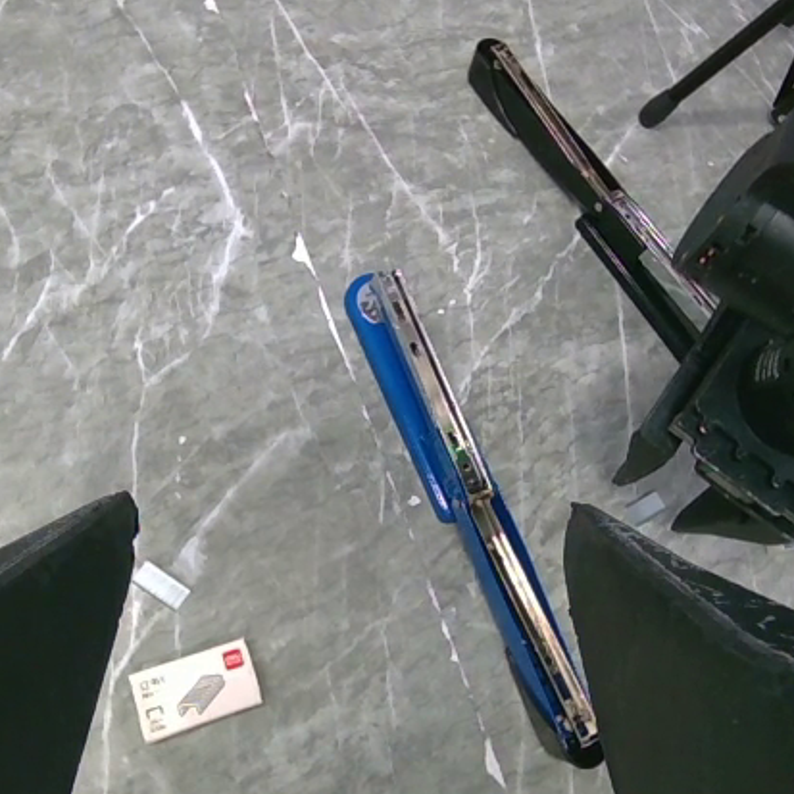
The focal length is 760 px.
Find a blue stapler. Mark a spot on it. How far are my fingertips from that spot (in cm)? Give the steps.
Where the fingertips would meet: at (348, 517), depth ≈ 14.9 cm
Blue stapler: at (464, 495), depth ≈ 39.5 cm
Ahead = object depth - fingertip depth = 39.5 - 14.9 = 24.6 cm
Right of the fingertips ≈ 5.1 cm
Down from the fingertips ≈ 1.7 cm
Total distance = √(ahead² + right² + down²) = √(24.6² + 5.1² + 1.7²) = 25.2 cm
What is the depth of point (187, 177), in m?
0.45
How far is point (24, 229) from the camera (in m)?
0.41
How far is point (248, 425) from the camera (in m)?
0.41
